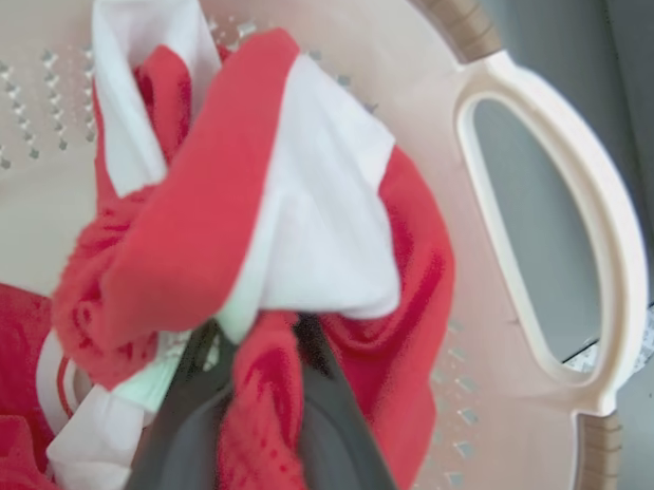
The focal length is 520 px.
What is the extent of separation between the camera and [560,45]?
1.175 ft

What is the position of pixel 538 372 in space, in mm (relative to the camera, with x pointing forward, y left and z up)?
(170, -65, -40)

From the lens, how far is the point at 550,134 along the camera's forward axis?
134mm

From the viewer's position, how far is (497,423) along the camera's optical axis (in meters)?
0.183

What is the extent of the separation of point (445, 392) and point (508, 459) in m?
0.030

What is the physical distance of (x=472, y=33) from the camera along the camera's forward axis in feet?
0.454

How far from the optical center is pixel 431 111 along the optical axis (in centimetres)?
15.8

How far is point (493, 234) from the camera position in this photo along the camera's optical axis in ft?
0.534

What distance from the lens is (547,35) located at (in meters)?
0.358

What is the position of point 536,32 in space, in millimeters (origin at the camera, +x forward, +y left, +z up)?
(358, -133, 138)

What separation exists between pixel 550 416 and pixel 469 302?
4.2 cm

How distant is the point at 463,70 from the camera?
14.6 centimetres

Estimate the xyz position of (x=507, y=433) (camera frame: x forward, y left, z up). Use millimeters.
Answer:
(181, -60, -63)

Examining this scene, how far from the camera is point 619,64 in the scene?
0.351m

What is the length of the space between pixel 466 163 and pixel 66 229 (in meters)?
0.175
